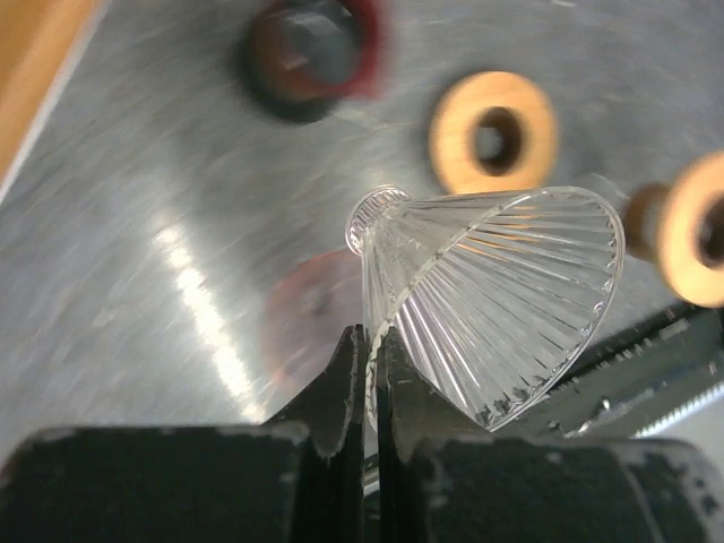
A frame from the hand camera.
Query: From the camera's point of view, is the spot at x=147, y=231 or the spot at x=501, y=146 farther away?
Result: The spot at x=501, y=146.
Query: What is the distance between the spot at x=589, y=139 and the spot at x=415, y=101, measured point to point, in inches? A rough figure will do.
Result: 8 inches.
Query: Please report the distance between the lens and the spot at x=69, y=134. In inches, please. A rough figure will do.
Result: 14 inches.
Query: Estimate how far from the lens the spot at x=348, y=140 is. In inches, please. A rough figure will do.
Result: 17 inches.
Query: Checking: how far is the spot at x=145, y=148 from my camera right now, in inches? A rough figure will do.
Result: 15 inches.
Query: More than 50 inches between the camera and the spot at x=589, y=139?
Result: Nope.
Query: What is the distance between the camera and the spot at x=415, y=101, in inches? A rough figure will do.
Result: 17 inches.
